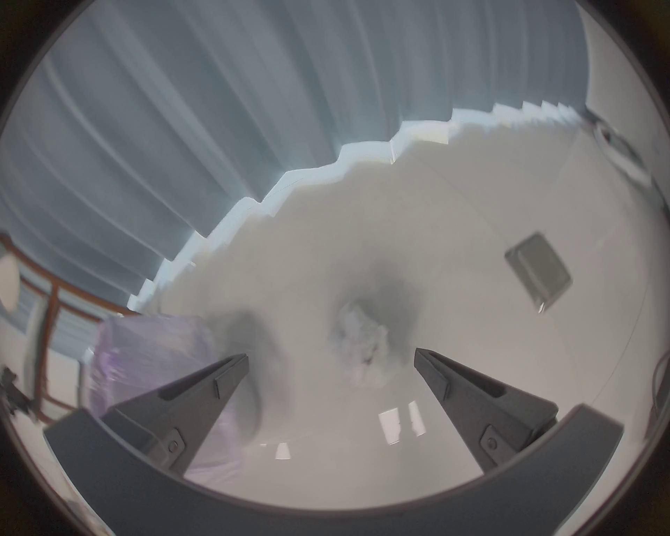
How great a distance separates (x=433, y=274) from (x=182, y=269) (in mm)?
773

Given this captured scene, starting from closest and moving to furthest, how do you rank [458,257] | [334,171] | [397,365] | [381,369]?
[381,369] → [397,365] → [458,257] → [334,171]

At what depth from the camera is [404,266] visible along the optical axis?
0.296 meters

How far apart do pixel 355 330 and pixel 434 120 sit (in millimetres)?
644

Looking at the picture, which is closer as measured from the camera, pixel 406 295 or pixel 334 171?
pixel 406 295

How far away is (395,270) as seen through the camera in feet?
0.977

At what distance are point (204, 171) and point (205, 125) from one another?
170 millimetres

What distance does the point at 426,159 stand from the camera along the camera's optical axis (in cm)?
38.7

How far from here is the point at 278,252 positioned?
1.337 ft

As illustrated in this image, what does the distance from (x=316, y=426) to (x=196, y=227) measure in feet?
1.920

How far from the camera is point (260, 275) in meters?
0.394

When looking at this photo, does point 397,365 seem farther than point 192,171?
No

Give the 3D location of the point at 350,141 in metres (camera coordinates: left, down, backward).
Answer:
(-0.047, -0.367, -0.458)

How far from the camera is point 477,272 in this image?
0.248 meters

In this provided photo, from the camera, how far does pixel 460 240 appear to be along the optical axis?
27.9cm

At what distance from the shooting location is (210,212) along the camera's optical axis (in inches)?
18.80

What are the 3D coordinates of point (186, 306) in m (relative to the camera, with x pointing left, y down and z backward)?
(0.447, 0.116, -0.448)

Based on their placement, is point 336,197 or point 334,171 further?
point 334,171

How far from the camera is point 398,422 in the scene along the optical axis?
0.641 ft

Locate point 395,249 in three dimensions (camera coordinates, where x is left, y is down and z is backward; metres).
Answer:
(-0.110, -0.033, -0.314)

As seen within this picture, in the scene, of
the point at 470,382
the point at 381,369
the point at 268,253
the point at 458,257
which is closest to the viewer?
the point at 470,382

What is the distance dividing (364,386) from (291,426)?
0.143 meters

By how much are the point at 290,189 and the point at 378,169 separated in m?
0.261
